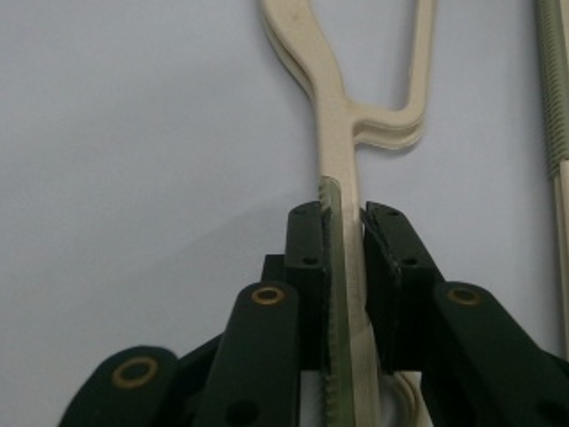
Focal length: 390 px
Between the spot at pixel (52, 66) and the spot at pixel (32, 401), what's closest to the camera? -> The spot at pixel (32, 401)
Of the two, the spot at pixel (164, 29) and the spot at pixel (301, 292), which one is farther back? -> The spot at pixel (164, 29)
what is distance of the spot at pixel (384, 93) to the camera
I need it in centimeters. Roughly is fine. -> ~13 cm
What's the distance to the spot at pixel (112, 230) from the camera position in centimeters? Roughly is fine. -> ~11 cm
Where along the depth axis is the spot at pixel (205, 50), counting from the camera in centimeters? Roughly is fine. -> ~14 cm
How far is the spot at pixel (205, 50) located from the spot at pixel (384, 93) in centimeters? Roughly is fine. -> ~7 cm
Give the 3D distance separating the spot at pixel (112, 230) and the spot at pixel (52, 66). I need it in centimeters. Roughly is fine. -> ~7 cm
